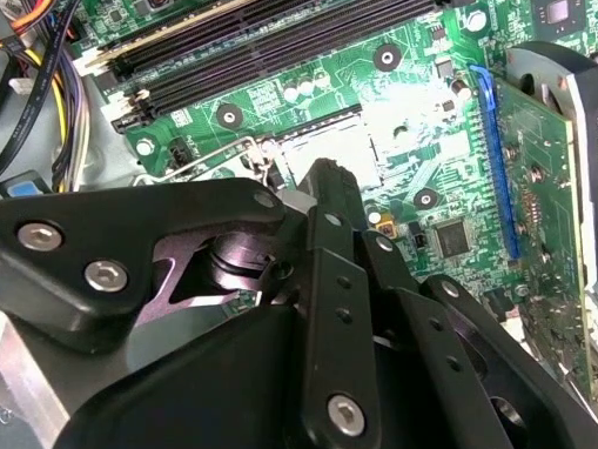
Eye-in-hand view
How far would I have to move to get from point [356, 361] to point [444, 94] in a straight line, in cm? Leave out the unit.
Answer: 16.8
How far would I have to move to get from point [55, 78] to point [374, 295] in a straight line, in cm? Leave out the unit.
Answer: 17.1
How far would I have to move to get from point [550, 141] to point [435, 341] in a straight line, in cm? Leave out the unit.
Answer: 10.3
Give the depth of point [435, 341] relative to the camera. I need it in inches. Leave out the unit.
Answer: 3.5
